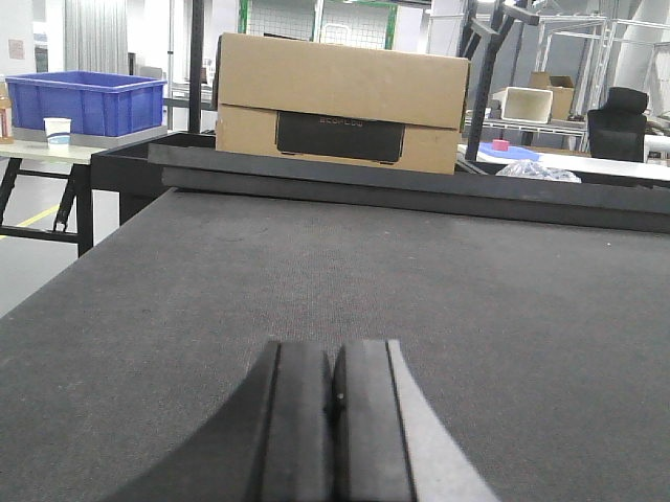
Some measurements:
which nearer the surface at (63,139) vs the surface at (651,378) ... surface at (651,378)
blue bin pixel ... (84,104)
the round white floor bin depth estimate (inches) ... Not in frame
